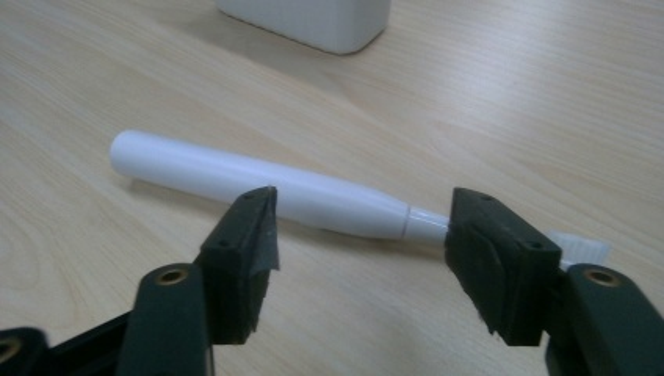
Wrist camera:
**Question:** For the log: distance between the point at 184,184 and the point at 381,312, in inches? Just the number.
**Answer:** 4.5

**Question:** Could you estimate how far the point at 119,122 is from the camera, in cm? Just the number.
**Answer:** 21.5

